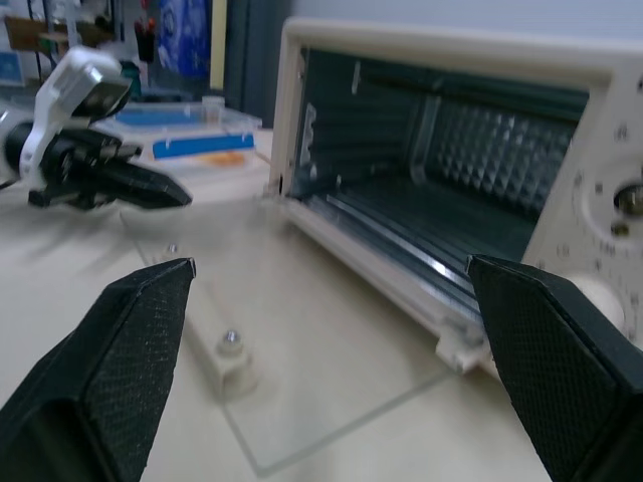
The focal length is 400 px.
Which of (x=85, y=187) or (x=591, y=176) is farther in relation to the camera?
(x=85, y=187)

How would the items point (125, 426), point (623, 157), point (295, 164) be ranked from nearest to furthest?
point (125, 426), point (623, 157), point (295, 164)

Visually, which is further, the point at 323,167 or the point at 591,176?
the point at 323,167

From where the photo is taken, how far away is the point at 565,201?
202 mm

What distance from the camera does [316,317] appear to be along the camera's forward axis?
11.94 inches

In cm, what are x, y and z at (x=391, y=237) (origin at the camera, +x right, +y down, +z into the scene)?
(6.6, -0.3, 34.8)

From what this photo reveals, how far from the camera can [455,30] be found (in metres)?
0.23

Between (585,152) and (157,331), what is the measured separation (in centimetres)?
20.7

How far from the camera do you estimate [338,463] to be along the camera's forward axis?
0.20 m

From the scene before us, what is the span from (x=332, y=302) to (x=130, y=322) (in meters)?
0.27

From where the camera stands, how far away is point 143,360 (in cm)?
7.2

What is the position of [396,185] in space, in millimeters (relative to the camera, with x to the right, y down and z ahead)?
(96, -66, 473)

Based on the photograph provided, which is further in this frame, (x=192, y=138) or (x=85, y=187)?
(x=192, y=138)

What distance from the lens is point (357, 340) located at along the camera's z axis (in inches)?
11.18

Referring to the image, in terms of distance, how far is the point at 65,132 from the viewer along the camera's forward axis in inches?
12.28

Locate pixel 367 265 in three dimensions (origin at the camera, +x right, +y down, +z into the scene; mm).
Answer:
(39, 19, 303)

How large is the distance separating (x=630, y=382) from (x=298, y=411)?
0.657ft

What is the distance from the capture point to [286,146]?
35.9 centimetres

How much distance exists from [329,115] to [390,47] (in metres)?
0.12

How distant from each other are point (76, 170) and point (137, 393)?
0.31m

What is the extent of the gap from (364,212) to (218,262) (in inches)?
5.80

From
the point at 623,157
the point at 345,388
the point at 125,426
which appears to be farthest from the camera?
the point at 345,388

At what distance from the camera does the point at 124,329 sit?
65 millimetres
